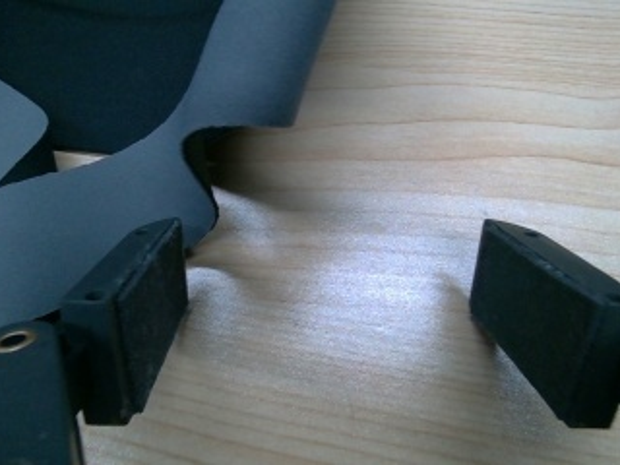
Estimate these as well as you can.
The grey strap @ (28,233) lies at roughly 4 in from the camera.
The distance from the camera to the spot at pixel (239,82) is 3 in.
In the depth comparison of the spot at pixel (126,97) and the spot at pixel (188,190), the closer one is the spot at pixel (188,190).
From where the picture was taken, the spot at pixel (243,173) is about 5 in away.
